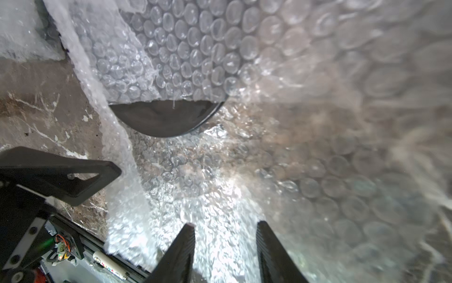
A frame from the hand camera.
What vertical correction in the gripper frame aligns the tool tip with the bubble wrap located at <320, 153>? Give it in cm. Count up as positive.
3.9
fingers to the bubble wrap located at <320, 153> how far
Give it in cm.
7.1
